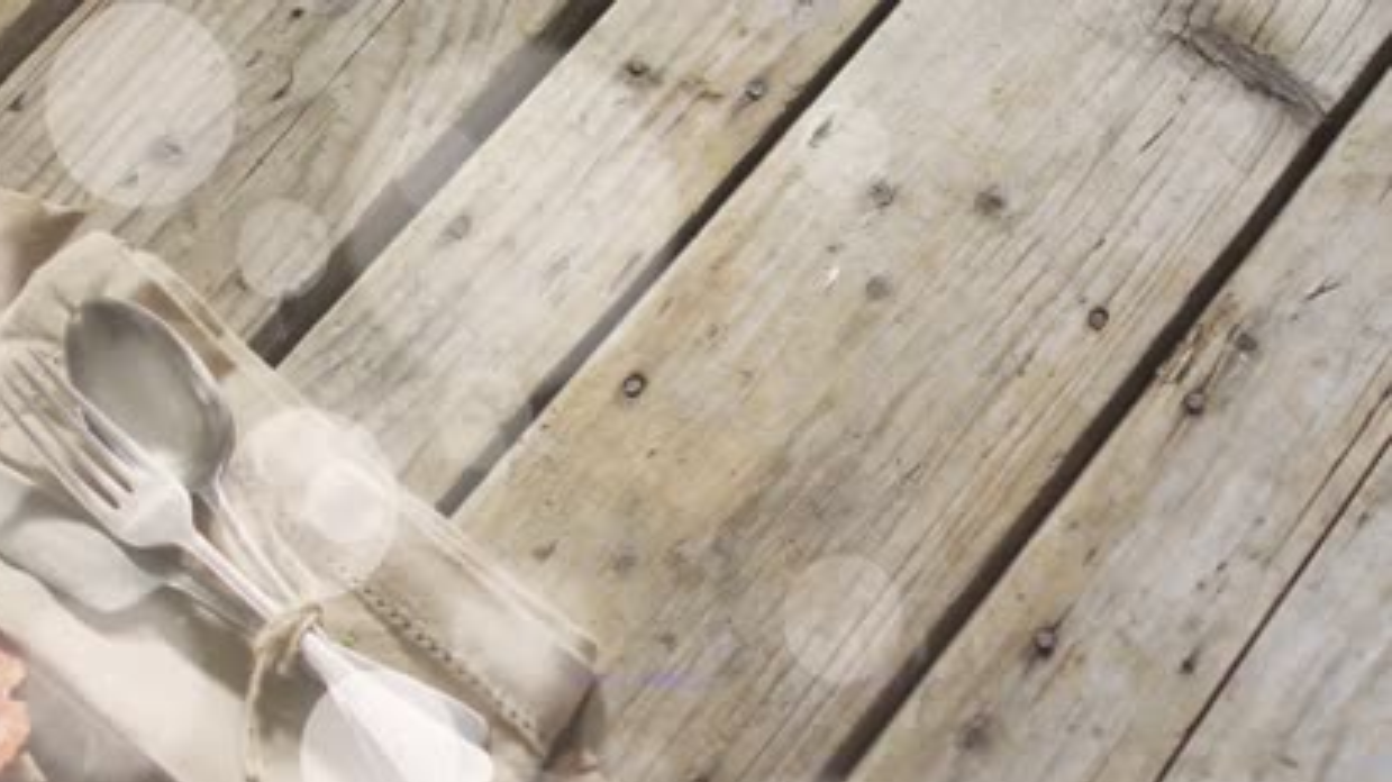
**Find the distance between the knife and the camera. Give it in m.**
0.87 metres

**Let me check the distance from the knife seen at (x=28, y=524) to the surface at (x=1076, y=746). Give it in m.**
0.34 metres

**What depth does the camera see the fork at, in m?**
0.86 metres

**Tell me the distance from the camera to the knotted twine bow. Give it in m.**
0.86 metres

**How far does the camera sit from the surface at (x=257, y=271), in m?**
0.96 metres

